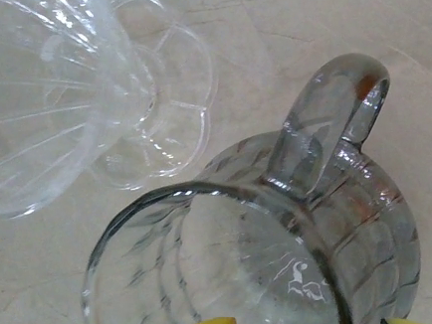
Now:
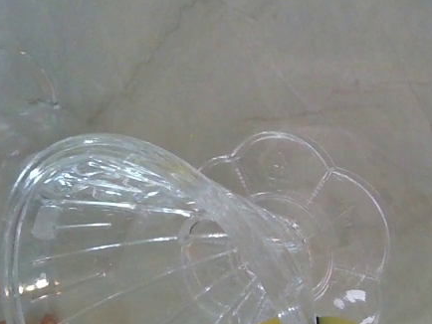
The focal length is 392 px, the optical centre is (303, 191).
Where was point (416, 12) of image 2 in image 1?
out of view
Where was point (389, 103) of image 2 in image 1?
[227, 17]
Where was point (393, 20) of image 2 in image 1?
out of view
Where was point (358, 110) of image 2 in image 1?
[205, 24]
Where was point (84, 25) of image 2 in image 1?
out of view
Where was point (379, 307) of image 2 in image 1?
hidden
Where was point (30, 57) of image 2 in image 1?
out of view
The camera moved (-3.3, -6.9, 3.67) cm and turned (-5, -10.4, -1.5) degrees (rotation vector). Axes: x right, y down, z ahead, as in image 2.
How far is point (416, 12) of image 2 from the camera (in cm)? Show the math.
Match in image 1: out of view, so can't triangulate
Estimated depth ≈ 14.0 cm
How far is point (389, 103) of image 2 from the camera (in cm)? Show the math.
Match in image 1: (227, 17)
Lens distortion: small
Without the rotation = (227, 17) rotated by (5, 10.4, 1.5) degrees = (303, -23)
Disparity in y = -23 - 103 = -126 px
Pixels from centre = -23 - 191 = -214 px
Depth = (focal length · move down - pixels from centre · move ahead) / disparity = (392 · (-6.9) - (-214) · 3.67) / (-126) = (-2704.8 - (-785.38)) / (-126) = -1919.42 / (-126) = 15.2 cm
